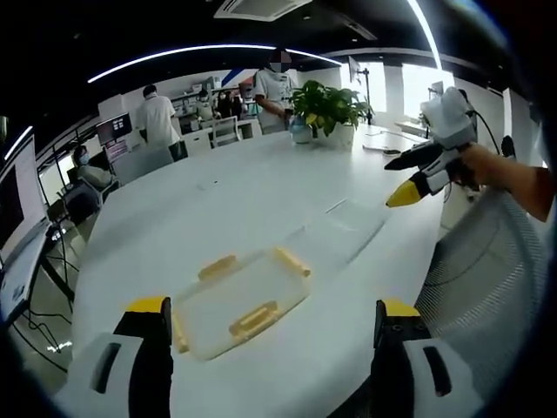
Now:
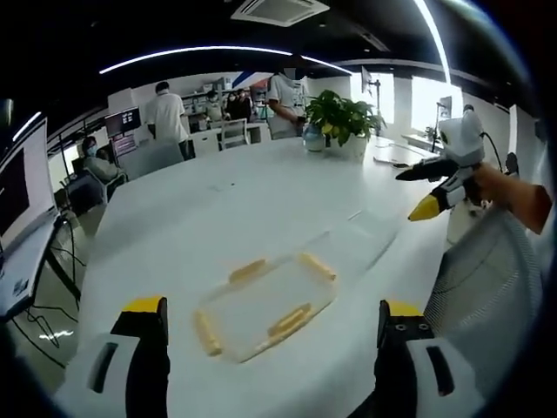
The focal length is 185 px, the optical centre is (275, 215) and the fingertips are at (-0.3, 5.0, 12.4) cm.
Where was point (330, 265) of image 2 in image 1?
[303, 259]
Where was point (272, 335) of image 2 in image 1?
[236, 334]
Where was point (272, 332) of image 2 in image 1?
[234, 330]
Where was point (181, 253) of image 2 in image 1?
[163, 253]
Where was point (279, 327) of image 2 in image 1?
[241, 326]
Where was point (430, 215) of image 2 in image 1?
[410, 201]
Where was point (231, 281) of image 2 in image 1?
[201, 279]
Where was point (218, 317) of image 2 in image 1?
[187, 315]
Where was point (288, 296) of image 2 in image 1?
[257, 293]
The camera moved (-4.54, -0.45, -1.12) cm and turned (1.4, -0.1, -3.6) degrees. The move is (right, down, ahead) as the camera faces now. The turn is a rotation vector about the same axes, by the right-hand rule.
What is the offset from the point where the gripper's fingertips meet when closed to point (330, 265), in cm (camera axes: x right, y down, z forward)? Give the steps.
Match in image 1: (303, 259)
Lens distortion: too large to triangulate
Estimated depth ≈ 27.7 cm
Right of the camera ≈ 8.7 cm
Down from the camera ≈ 7.8 cm
Offset = (right, down, depth) - fingertips = (8.7, 7.8, 27.7) - (-0.3, 5.0, 12.4) = (9.0, 2.8, 15.3) cm
Would the fingertips close on that exact spot? no
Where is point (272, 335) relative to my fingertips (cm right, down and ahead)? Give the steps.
Match in image 1: (236, 334)
Lens distortion: too large to triangulate
Estimated depth ≈ 17.2 cm
Right of the camera ≈ -0.3 cm
Down from the camera ≈ 13.2 cm
Offset = (right, down, depth) - fingertips = (-0.3, 13.2, 17.2) - (-0.3, 5.0, 12.4) = (0.0, 8.2, 4.8) cm
Would the fingertips close on that exact spot? no
